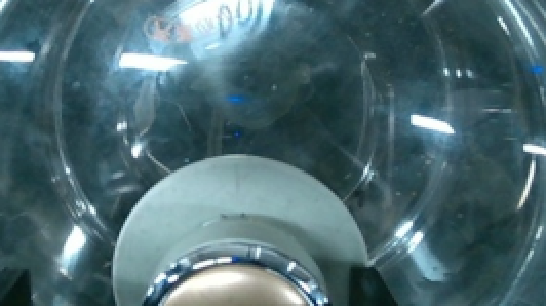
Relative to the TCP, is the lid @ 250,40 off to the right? yes
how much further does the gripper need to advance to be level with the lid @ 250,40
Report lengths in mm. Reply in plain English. Roughly 16mm ahead of the tips.
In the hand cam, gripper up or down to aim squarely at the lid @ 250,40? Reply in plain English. Should be up.
